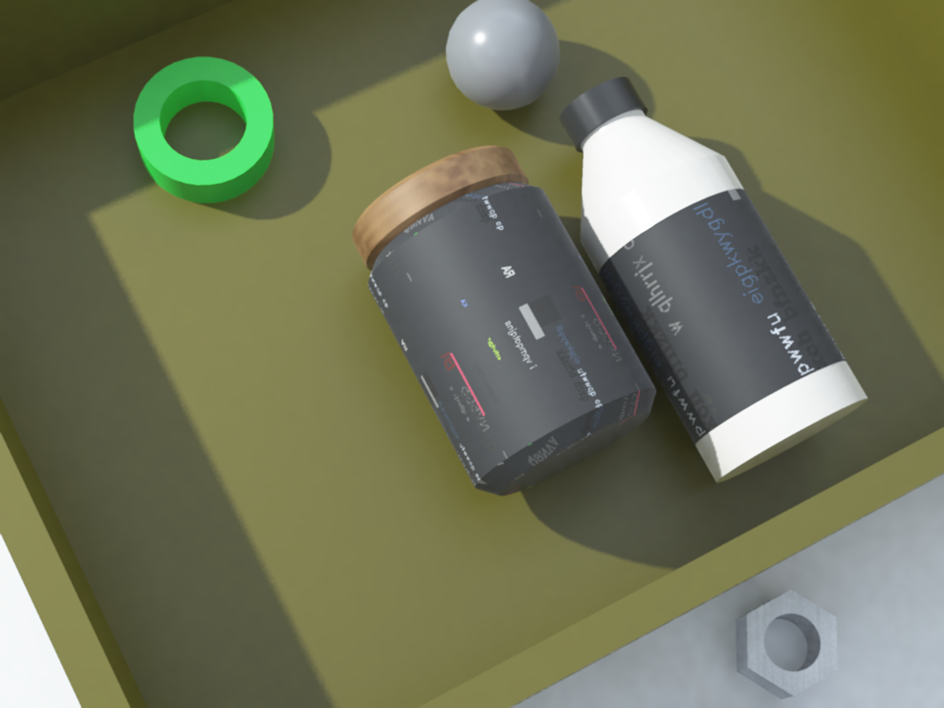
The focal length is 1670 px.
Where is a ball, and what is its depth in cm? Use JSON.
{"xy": [503, 53], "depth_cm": 60.8}
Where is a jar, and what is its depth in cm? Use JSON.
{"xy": [500, 320], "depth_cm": 55.0}
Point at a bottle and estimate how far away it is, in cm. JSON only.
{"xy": [702, 286], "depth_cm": 57.1}
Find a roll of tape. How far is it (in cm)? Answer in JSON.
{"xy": [190, 90], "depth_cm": 62.5}
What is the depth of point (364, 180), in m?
0.634
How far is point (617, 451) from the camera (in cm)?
61.4
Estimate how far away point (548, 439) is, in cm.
54.4
